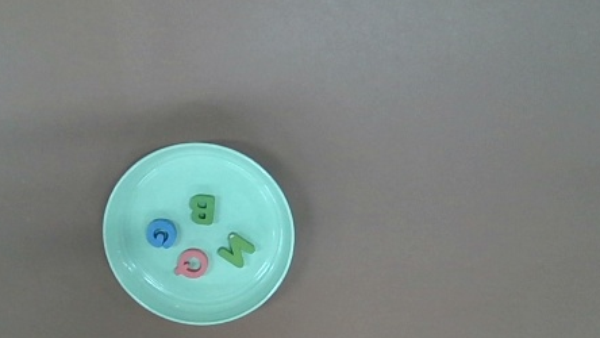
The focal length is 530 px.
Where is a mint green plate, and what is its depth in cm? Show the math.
Position in the image: (158, 187)
Endpoints: (103, 233), (293, 233)
Apparent size = 293 - 103 = 190 px
True size ≈ 19.8 cm
Distance from the camera = focal length * true size / apparent size = 530 * 19.8 / 190 = 55.2 cm
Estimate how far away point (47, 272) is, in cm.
58.5
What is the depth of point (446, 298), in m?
0.58
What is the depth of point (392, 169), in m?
0.54
